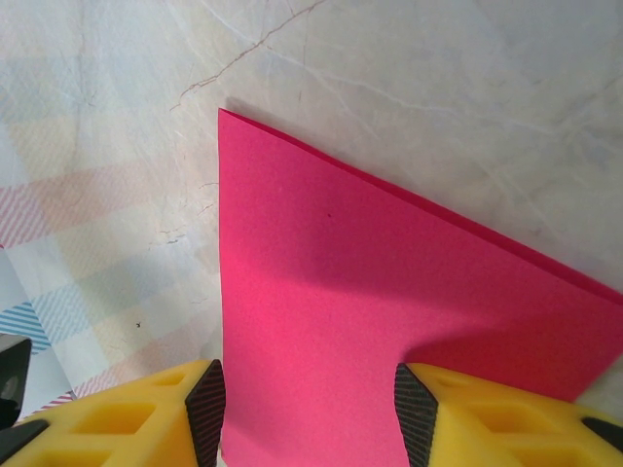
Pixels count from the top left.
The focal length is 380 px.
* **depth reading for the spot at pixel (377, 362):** 0.10 metres.
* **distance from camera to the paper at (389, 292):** 0.08 metres.
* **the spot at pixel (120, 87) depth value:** 0.13 metres.
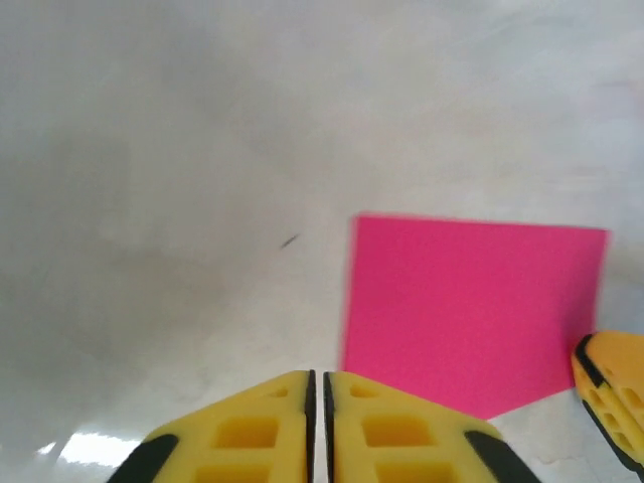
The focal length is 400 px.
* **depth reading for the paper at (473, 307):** 0.17 metres.
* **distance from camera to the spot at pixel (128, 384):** 0.10 metres.
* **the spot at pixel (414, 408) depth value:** 0.07 metres.
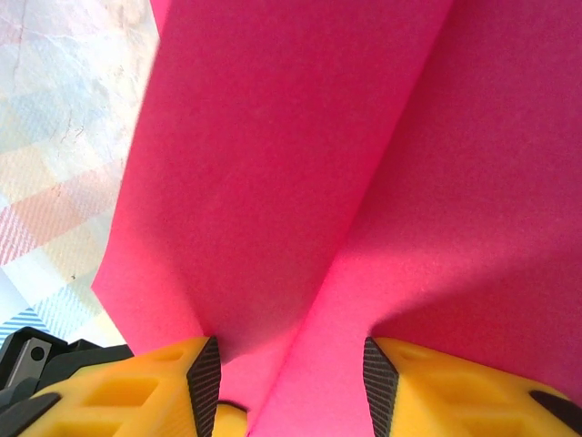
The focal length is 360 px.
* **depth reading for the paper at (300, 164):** 0.07 metres.
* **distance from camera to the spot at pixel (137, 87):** 0.10 metres.
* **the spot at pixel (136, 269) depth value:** 0.09 metres.
